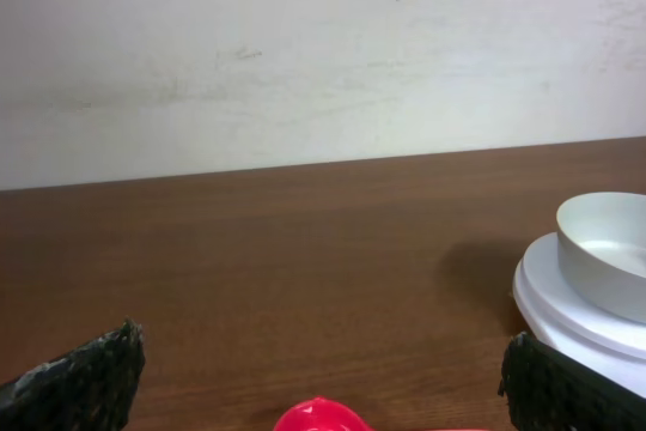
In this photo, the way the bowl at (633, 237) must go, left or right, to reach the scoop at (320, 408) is left.
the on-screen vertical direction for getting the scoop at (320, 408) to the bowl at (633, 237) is up
